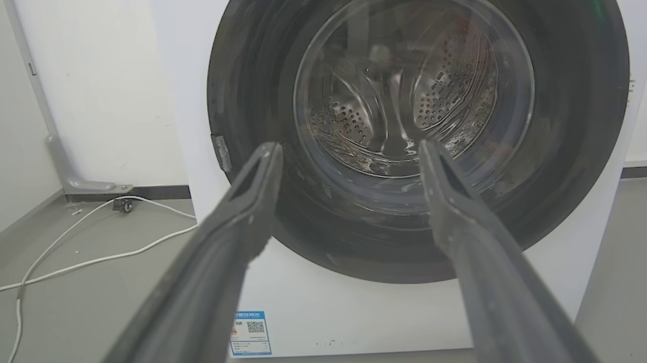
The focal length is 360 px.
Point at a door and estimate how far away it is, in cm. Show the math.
Location: (588, 97)
Edges: (207, 83), (628, 83)
Size in pixels = 628 - 207 = 421 px
Physical size ≈ 47.8 cm
Distance = focal length · physical size / size in pixels = 360 · 47.8 / 421 = 40.9 cm
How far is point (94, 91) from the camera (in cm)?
101.4
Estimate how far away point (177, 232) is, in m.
1.00
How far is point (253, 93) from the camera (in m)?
0.41
